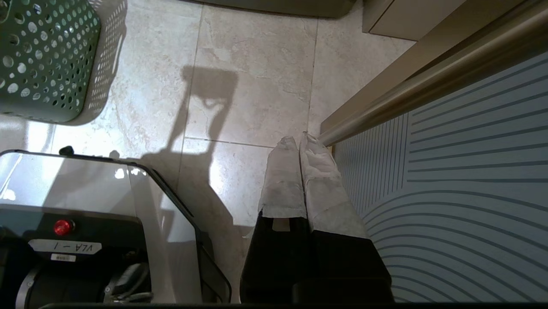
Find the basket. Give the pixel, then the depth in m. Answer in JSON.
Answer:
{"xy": [42, 59], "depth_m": 0.559}

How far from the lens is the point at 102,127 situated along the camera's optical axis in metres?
0.745

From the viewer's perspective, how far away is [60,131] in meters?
0.734

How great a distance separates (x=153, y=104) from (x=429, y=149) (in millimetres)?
698

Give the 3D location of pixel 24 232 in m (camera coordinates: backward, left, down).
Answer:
(-0.467, 0.429, 0.135)

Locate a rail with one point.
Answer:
(406, 103)

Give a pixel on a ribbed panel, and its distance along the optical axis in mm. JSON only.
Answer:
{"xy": [449, 171], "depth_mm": 263}

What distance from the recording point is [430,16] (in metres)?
0.716

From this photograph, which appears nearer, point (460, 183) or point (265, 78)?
point (460, 183)

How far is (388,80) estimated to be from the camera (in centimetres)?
37.6

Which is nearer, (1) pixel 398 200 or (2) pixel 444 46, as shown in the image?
(2) pixel 444 46

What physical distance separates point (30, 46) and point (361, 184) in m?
0.669

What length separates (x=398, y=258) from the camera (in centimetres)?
32.8

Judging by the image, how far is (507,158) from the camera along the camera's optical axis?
0.661 feet

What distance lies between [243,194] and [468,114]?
0.592 m

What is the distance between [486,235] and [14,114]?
2.696 ft

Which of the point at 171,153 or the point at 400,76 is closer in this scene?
the point at 400,76

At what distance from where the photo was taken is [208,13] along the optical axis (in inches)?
31.35

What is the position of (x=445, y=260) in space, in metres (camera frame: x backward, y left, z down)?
(-0.254, -0.161, 0.100)

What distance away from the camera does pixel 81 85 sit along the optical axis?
28.05 inches
